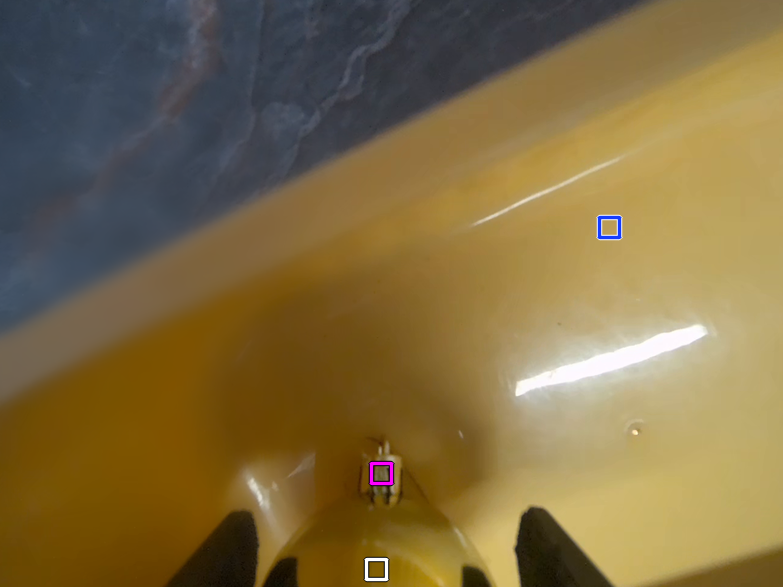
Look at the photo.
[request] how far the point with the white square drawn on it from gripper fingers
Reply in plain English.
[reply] The gap from the gripper tips to the point with the white square drawn on it is around 0.024 m.
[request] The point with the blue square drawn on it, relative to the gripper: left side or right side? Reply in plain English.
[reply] To bring the tool in line with the point with the blue square drawn on it, nudge it right.
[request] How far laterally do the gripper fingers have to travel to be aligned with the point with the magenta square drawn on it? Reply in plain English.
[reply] Measured left/right from the fingertips, the point with the magenta square drawn on it sits 0.001 m right.
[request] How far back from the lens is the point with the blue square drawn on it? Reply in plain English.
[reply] The image puts the point with the blue square drawn on it at a depth of 0.097 m.
